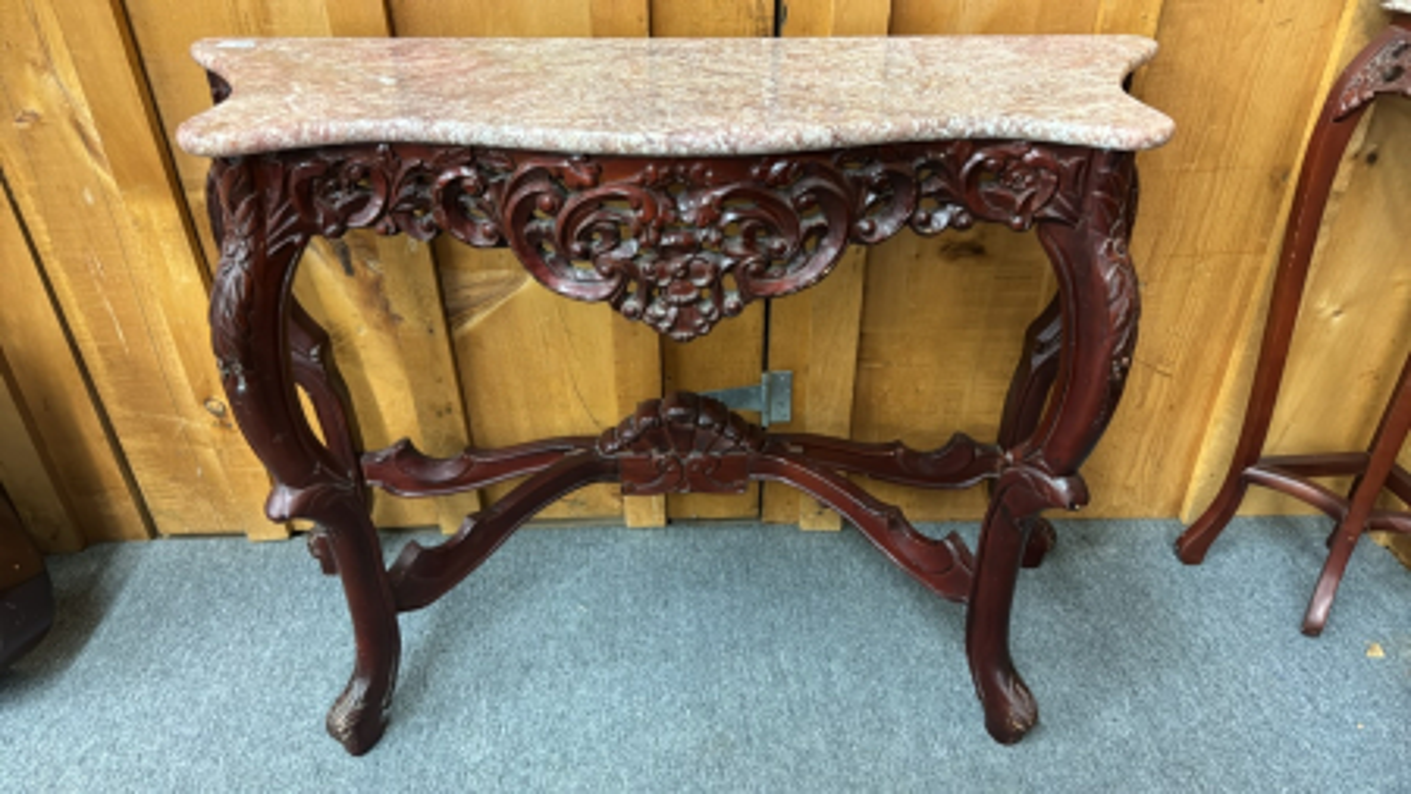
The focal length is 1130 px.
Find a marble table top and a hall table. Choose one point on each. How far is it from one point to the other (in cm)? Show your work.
Marble table top: pixel (675, 92), depth ≈ 128.4 cm
Hall table: pixel (678, 265), depth ≈ 126.3 cm
Difference in the image plane ≈ 19.8 cm
Depth difference = 128.4 − 126.3 = 2.1 cm
Distance = √(difference in the image plane² + depth difference²) = √(19.8² + 2.1²) = 19.9 cm
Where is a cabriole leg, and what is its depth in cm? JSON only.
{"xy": [286, 428], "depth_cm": 136.8}
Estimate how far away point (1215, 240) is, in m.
1.763
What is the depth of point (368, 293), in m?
1.776
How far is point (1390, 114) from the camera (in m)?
1.667
